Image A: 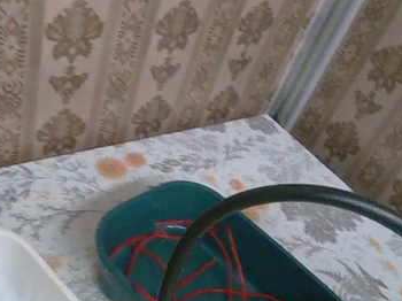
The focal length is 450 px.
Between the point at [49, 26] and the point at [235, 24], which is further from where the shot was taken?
The point at [235, 24]
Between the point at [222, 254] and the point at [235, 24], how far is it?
About 0.318 meters
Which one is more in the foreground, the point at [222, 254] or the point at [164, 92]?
The point at [222, 254]
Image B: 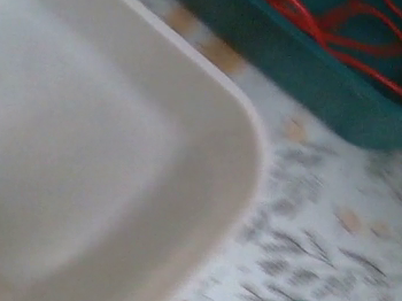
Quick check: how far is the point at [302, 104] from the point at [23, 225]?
About 0.181 meters
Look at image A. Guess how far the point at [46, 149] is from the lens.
About 0.558 meters
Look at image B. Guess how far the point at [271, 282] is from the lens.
About 0.249 meters
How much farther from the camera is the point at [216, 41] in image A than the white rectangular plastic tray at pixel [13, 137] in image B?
0.370 meters
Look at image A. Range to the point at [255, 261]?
About 0.476 meters
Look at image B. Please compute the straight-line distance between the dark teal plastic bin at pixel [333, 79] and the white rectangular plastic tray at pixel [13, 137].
About 0.182 meters
